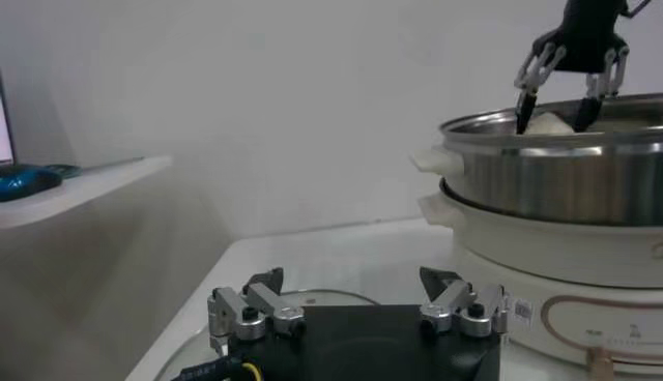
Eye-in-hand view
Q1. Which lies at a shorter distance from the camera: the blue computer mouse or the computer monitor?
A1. blue computer mouse

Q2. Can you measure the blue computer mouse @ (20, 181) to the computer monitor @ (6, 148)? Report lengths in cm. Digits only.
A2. 34.0

